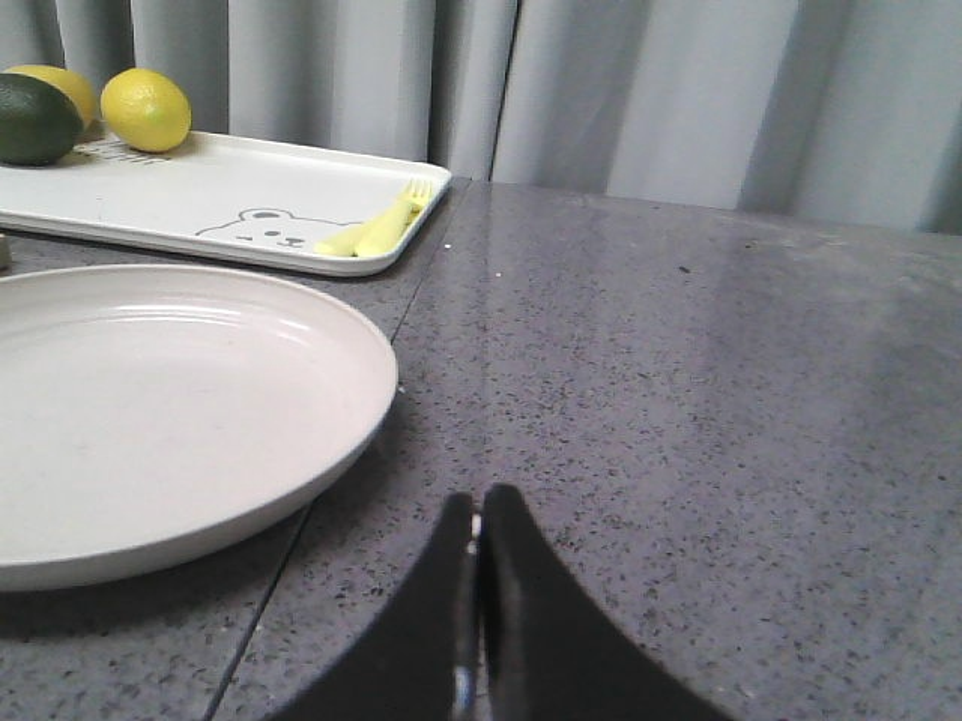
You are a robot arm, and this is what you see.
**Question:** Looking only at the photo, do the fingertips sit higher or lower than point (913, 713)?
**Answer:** higher

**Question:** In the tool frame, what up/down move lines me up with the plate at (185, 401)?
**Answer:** down: 5.1 cm

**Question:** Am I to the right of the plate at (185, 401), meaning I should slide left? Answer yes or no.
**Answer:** yes

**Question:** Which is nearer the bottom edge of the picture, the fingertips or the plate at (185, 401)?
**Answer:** the fingertips

